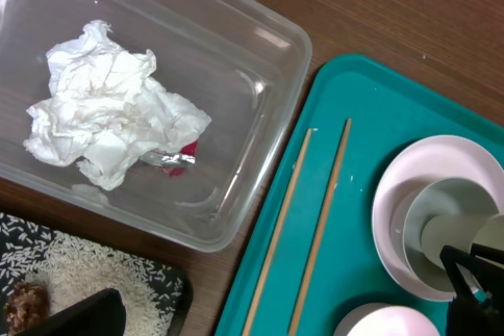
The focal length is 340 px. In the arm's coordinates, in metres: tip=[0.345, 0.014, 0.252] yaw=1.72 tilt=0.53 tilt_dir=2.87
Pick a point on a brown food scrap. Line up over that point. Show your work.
Brown food scrap: at (28, 305)
Going straight down, the gripper lands at: (228, 228)
Gap right in the image ≈ -0.168 m
Gap up in the image ≈ -0.065 m
Image right, in the arm's axes = (cos(yaw), sin(yaw)) = (cos(1.72), sin(1.72)) = (-0.149, 0.989)
Image up, in the arm's axes = (-sin(yaw), cos(yaw)) = (-0.989, -0.149)
Move = gap right × image right + gap up × image up = -0.168 × (-0.149, 0.989) + (-0.065) × (-0.989, -0.149) = (0.089, -0.156) m
New position = tip + move = (0.345, 0.014) + (0.089, -0.156) = (0.434, -0.142) m
Length of the move = √(0.089² + (-0.156)²) = 0.180 m
Lined up before the move (within 0.02 m)? 0.180 ≥ 0.02, so no
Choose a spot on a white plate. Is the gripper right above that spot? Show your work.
White plate: at (445, 156)
Going straight down, the gripper lands at: (228, 228)
Gap right in the image ≈ 0.248 m
Gap up in the image ≈ 0.079 m
Image right, in the arm's axes = (cos(yaw), sin(yaw)) = (cos(1.72), sin(1.72)) = (-0.149, 0.989)
Image up, in the arm's axes = (-sin(yaw), cos(yaw)) = (-0.989, -0.149)
Move = gap right × image right + gap up × image up = 0.248 × (-0.149, 0.989) + 0.079 × (-0.989, -0.149) = (-0.115, 0.234) m
New position = tip + move = (0.345, 0.014) + (-0.115, 0.234) = (0.230, 0.248) m
Length of the move = √((-0.115)² + 0.234²) = 0.261 m
Lined up (within 0.02 m)? 0.261 ≥ 0.02, so no
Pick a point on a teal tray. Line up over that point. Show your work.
Teal tray: at (401, 113)
Going straight down, the gripper lands at: (228, 228)
Gap right in the image ≈ 0.196 m
Gap up in the image ≈ 0.127 m
Image right, in the arm's axes = (cos(yaw), sin(yaw)) = (cos(1.72), sin(1.72)) = (-0.149, 0.989)
Image up, in the arm's axes = (-sin(yaw), cos(yaw)) = (-0.989, -0.149)
Move = gap right × image right + gap up × image up = 0.196 × (-0.149, 0.989) + 0.127 × (-0.989, -0.149) = (-0.155, 0.175) m
New position = tip + move = (0.345, 0.014) + (-0.155, 0.175) = (0.190, 0.189) m
Length of the move = √((-0.155)² + 0.175²) = 0.234 m
Lined up before the move (within 0.02 m)? 0.234 ≥ 0.02, so no
